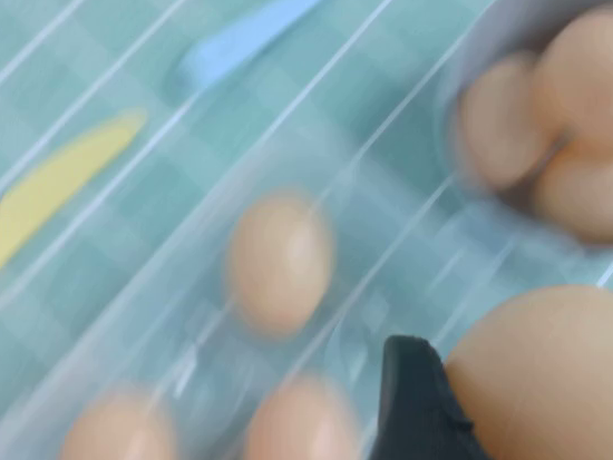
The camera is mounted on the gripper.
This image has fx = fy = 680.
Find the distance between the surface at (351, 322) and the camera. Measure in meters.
about 0.294 m
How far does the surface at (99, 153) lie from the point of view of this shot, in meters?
about 0.329 m
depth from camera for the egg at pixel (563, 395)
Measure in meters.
about 0.104 m
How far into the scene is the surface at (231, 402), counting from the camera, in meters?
about 0.291 m
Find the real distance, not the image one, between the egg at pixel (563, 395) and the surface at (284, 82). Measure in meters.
about 0.253 m
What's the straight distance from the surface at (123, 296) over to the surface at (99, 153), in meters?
about 0.073 m
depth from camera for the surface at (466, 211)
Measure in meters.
about 0.309 m
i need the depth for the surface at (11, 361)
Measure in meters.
about 0.301 m
